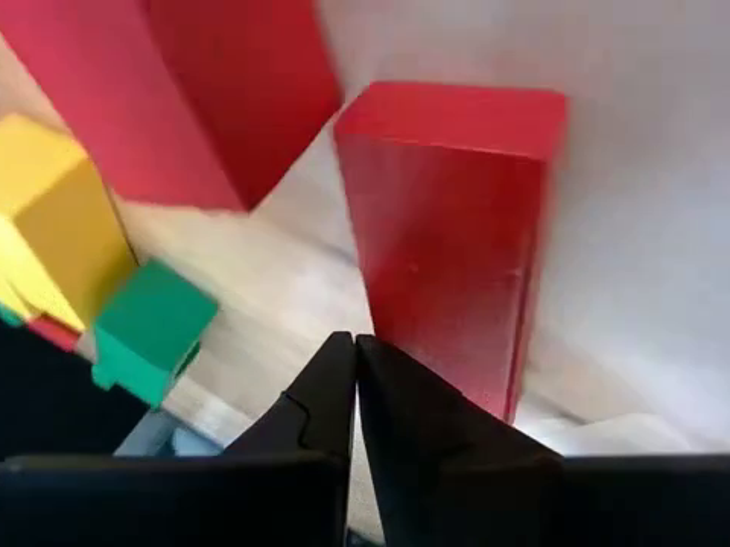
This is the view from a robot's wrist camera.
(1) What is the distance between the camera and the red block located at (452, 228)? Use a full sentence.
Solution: Along the camera's viewing axis, the red block located at (452, 228) is 7.6 centimetres out.
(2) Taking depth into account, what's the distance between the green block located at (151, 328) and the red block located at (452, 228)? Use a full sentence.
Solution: The segment joining the green block located at (151, 328) and the red block located at (452, 228) has a length of 12.0 centimetres.
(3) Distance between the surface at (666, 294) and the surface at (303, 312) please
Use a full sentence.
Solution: A string stretched from the surface at (666, 294) to the surface at (303, 312) would measure 9.4 centimetres.
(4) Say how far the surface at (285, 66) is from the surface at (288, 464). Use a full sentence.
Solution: The surface at (285, 66) and the surface at (288, 464) are 5.6 centimetres apart.
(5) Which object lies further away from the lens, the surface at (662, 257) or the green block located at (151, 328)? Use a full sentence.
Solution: Of the surface at (662, 257) and the green block located at (151, 328), the one with the larger depth is the green block located at (151, 328).
